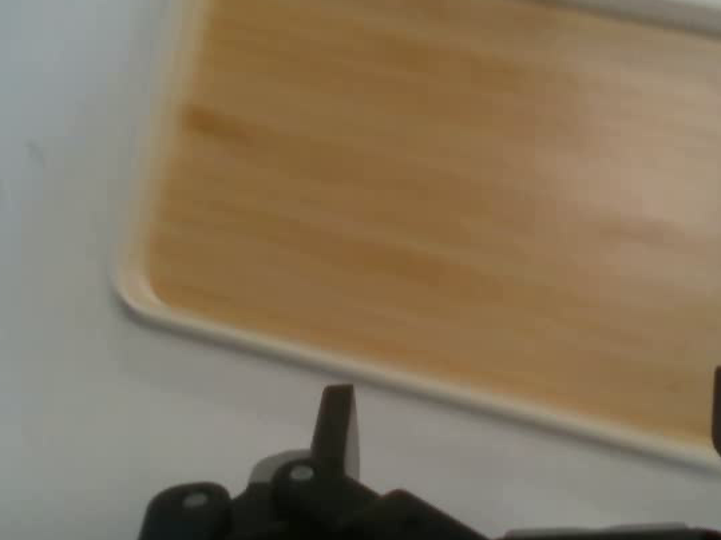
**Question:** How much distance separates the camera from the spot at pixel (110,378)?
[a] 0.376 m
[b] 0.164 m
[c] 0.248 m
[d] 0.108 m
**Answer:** [a]

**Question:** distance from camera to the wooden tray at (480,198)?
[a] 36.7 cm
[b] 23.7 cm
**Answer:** [a]

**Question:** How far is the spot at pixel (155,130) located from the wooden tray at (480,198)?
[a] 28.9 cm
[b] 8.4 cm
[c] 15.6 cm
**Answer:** [c]

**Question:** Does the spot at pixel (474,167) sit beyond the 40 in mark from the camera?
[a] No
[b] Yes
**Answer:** [a]

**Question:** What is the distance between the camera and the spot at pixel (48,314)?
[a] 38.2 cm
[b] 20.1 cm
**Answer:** [a]

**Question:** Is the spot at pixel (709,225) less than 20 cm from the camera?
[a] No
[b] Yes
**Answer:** [a]

